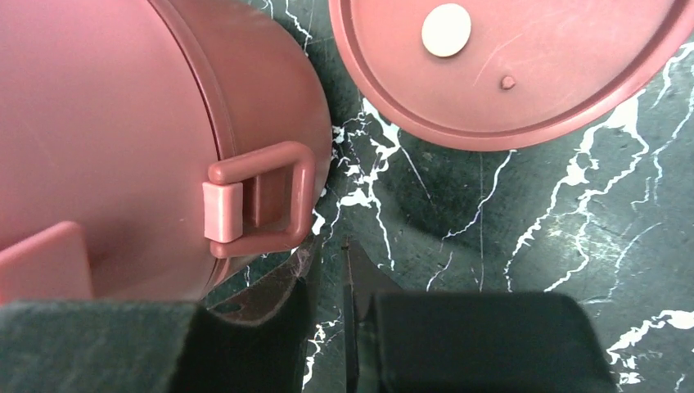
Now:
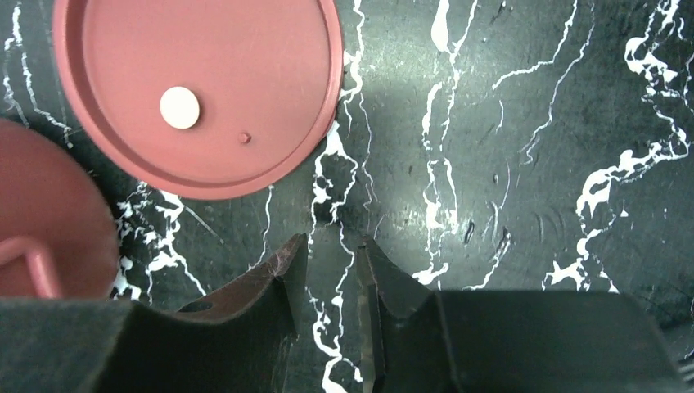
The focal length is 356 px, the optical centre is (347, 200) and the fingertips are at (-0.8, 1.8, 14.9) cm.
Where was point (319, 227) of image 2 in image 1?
[556, 213]
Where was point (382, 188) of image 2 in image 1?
[672, 189]
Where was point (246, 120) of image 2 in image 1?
[519, 63]
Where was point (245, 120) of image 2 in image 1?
[518, 62]
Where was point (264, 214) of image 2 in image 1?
[491, 179]
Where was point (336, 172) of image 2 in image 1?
[611, 152]
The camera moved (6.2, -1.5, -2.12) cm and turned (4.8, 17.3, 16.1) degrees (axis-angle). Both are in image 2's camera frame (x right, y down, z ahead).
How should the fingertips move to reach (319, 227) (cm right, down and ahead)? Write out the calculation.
Match in image 1: (556, 213)
Lens distortion: small
Corrected for the turn = (556, 213) rotated by (-4.8, -17.3, -16.1) degrees = (431, 202)
Shift in x = 431 − 319 = 112 px
Pixels from centre = 431 − 347 = 84 px
Depth = (focal length × move right − pixels from centre × move ahead) / shift = (356 × 6.2 − 84 × (-2.12)) / 112 = (2207.2 − (-178.08)) / 112 = 2385.28 / 112 = 21.3 cm
Right of the camera = (x − centre x) × depth / focal length = (319 − 347) × 21.3 / 356 = -1.7 cm
Down from the camera = (y − centre y) × depth / focal length = (227 − 200) × 21.3 / 356 = 1.6 cm
Offset = (right, down, depth) − fingertips = (-1.7, 1.6, 21.3) − (-0.8, 1.8, 14.9) = (-0.9, -0.2, 6.4) cm
If I closed now, would that point be between the fingertips? no
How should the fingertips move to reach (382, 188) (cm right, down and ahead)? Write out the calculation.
Match in image 1: (672, 189)
Lens distortion: small
Corrected for the turn = (672, 189) rotated by (-4.8, -17.3, -16.1) degrees = (505, 158)
Shift in x = 505 − 382 = 123 px
Pixels from centre = 505 − 347 = 158 px
Depth = (focal length × move right − pixels from centre × move ahead) / shift = (356 × 6.2 − 158 × (-2.12)) / 123 = (2207.2 − (-334.96)) / 123 = 2542.16 / 123 = 20.7 cm
Right of the camera = (x − centre x) × depth / focal length = (382 − 347) × 20.7 / 356 = 2.0 cm
Down from the camera = (y − centre y) × depth / focal length = (188 − 200) × 20.7 / 356 = -0.7 cm
Offset = (right, down, depth) − fingertips = (2.0, -0.7, 20.7) − (-0.8, 1.8, 14.9) = (2.8, -2.5, 5.8) cm
If I closed now, would that point be between the fingertips? no
